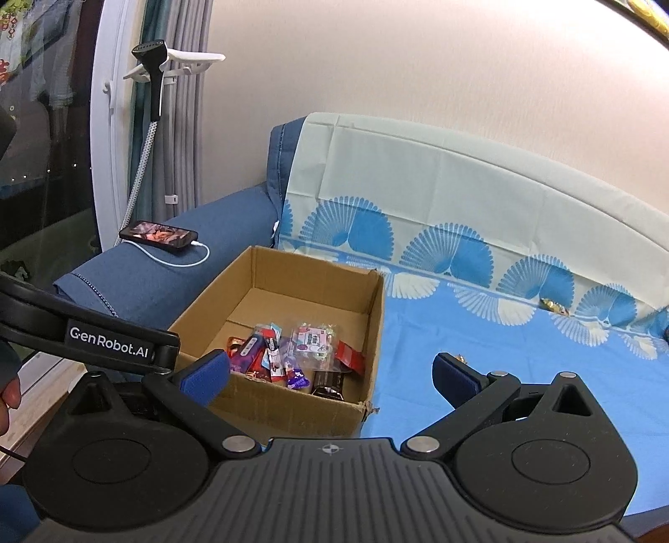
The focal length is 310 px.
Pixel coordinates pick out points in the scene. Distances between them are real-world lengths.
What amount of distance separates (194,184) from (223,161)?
155mm

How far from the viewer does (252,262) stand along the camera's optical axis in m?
0.654

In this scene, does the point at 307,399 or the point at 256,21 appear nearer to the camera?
the point at 307,399

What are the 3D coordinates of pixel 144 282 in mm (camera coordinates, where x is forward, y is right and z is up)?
(446, -305, -5)

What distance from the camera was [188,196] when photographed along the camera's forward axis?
113.4 cm

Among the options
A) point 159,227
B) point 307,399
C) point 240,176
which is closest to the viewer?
point 307,399

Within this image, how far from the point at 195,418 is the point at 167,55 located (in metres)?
0.964

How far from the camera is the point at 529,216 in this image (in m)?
0.739

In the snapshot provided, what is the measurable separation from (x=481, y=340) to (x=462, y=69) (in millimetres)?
807

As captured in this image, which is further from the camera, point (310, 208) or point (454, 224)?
point (310, 208)

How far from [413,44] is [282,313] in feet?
2.951

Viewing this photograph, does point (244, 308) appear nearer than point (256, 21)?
Yes

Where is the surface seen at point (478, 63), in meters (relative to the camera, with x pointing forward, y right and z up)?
(0.727, 0.458, 0.678)

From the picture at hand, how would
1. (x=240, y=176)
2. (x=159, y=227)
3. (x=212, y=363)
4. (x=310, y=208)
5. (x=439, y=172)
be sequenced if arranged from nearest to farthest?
(x=212, y=363), (x=159, y=227), (x=439, y=172), (x=310, y=208), (x=240, y=176)

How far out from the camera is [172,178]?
0.916 meters

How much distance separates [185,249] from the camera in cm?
53.9

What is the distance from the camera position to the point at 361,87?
87.2 centimetres

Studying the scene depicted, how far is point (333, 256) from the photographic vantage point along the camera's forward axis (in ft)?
2.971

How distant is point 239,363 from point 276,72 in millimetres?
980

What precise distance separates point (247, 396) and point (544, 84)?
3.761 ft

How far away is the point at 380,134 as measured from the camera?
31.11 inches

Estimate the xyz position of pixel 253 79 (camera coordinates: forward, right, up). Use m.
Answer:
(0.949, -0.286, 0.729)

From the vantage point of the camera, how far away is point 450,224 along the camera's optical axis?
2.645ft
